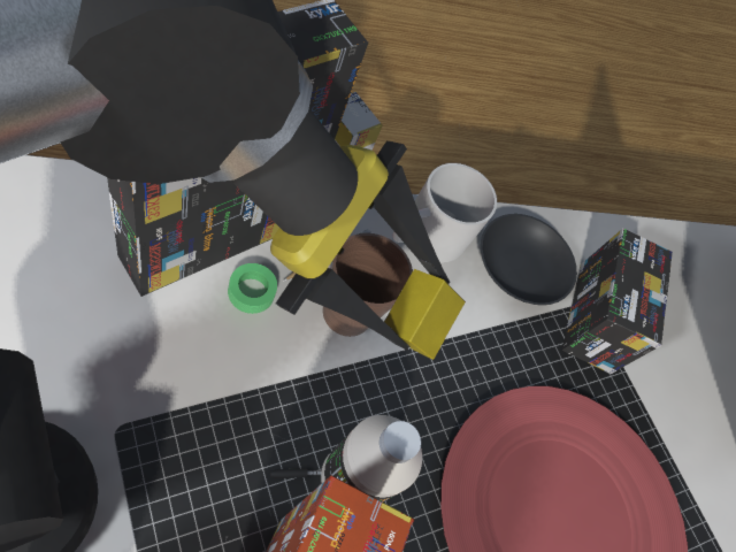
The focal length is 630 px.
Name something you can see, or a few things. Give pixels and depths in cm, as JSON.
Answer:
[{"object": "block", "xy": [424, 313], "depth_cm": 45.6}, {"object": "bottle", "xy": [377, 457], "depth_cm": 50.3}, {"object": "plug", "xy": [292, 473], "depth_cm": 59.6}]

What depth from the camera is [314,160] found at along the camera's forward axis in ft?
1.057

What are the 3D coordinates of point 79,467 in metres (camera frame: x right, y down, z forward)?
(-0.242, 0.161, 0.524)

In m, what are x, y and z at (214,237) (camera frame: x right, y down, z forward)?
(-0.154, -0.039, 0.630)

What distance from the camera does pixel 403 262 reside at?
63.6 centimetres

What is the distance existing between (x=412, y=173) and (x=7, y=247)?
3.717 ft

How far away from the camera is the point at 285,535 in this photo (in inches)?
18.91

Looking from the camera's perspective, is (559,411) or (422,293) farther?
(559,411)

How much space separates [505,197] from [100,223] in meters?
1.206

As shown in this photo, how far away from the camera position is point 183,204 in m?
0.544

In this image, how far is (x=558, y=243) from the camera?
806 mm

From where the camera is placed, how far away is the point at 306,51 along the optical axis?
48.4 centimetres

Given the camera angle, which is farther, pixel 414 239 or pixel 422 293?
pixel 422 293

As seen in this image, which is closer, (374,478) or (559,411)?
(374,478)

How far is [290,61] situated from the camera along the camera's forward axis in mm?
250

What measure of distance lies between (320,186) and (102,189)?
451 millimetres

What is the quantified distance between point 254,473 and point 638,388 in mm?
460

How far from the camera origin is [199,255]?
2.115 ft
